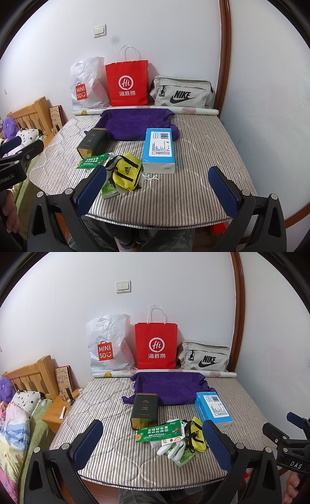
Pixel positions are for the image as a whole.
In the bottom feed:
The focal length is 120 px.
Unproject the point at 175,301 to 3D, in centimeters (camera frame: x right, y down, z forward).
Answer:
(13.6, -52.4, 58.1)

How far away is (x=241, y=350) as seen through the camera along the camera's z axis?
2.236 feet

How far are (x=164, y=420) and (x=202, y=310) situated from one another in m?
0.705

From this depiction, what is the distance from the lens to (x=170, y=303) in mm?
591

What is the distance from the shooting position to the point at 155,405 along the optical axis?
0.376 m

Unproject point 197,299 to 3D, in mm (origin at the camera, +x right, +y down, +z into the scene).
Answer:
(284, -554, 572)

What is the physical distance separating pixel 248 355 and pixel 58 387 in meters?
1.500

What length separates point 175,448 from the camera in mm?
263

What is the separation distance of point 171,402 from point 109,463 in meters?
0.306

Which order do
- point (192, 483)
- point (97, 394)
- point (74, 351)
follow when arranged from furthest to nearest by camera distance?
point (74, 351) > point (97, 394) > point (192, 483)

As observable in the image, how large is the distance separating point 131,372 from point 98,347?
232 mm

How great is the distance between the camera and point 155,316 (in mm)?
635

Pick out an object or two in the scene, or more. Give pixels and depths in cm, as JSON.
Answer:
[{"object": "white glove", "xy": [171, 454], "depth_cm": 26.0}, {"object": "purple towel", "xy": [171, 389], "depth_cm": 54.8}, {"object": "blue tissue pack", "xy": [213, 410], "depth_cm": 35.3}, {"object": "striped mattress", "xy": [108, 407], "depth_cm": 44.9}, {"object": "wooden nightstand", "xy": [58, 411], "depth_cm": 61.8}, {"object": "green packet", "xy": [160, 431], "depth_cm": 30.5}]

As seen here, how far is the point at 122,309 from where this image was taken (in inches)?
23.28

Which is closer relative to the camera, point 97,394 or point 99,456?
point 99,456

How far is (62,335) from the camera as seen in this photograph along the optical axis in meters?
0.622

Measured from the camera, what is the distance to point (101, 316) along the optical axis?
1.655 feet

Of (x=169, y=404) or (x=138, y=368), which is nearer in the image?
(x=169, y=404)
